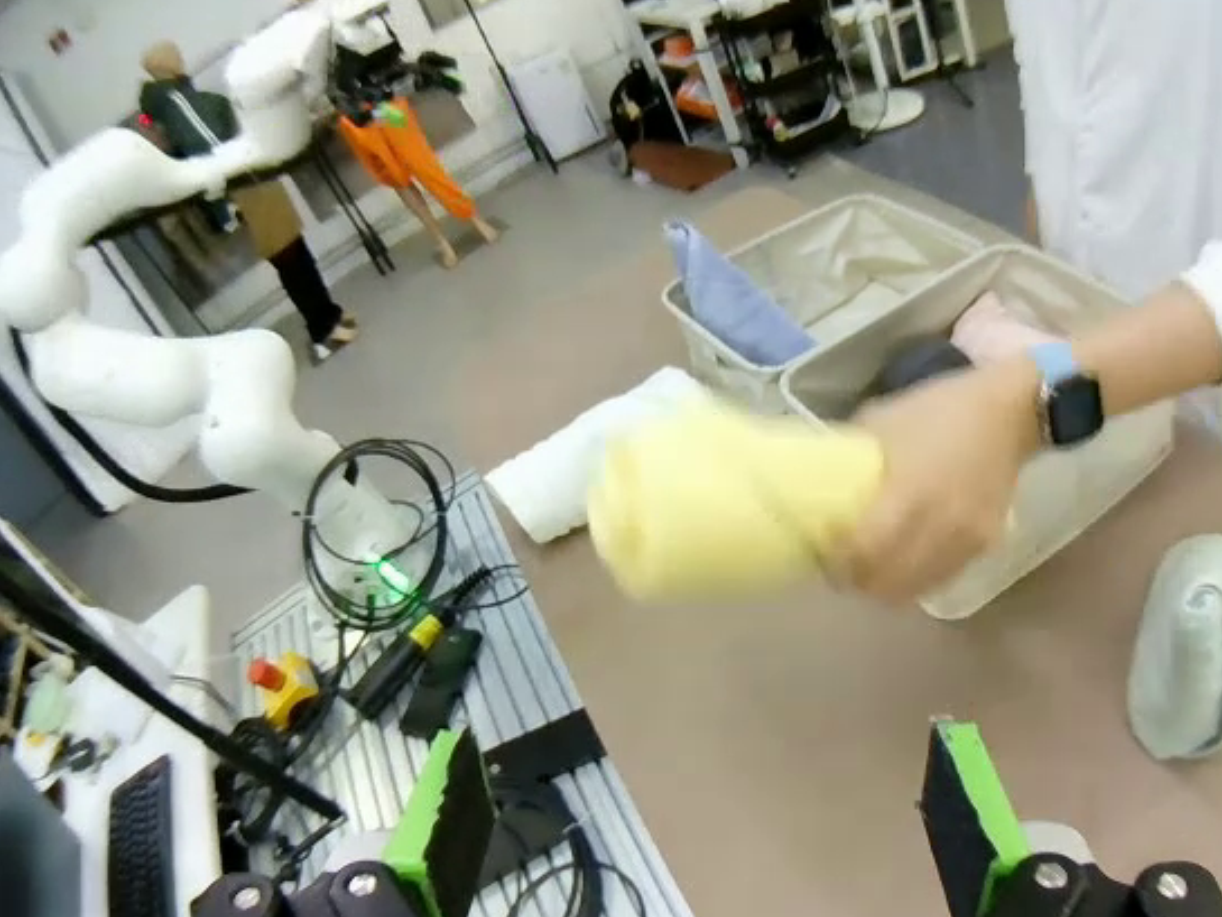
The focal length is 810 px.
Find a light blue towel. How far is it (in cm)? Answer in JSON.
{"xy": [729, 306], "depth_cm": 78.4}
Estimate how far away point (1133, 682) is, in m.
0.52
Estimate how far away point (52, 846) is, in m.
0.79
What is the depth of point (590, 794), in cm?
79.5
